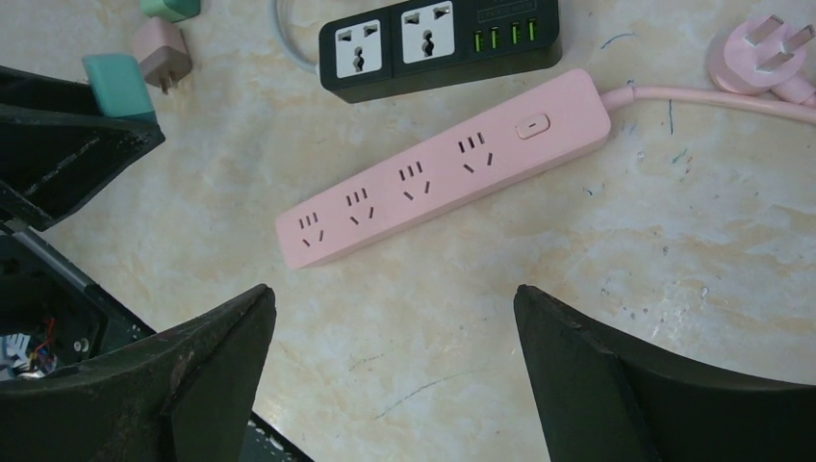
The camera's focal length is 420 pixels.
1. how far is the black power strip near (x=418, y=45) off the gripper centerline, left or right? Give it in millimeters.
right 11 millimeters
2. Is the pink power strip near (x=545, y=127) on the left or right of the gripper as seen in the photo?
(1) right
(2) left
1
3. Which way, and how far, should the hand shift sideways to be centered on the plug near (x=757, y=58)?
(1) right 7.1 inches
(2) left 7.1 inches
1
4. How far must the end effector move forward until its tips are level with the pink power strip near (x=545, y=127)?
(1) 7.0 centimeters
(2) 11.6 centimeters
2
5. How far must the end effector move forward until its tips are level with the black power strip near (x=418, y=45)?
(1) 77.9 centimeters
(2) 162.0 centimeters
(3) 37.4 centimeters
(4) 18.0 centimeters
4
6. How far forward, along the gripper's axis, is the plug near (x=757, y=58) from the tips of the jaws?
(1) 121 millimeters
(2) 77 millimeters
1
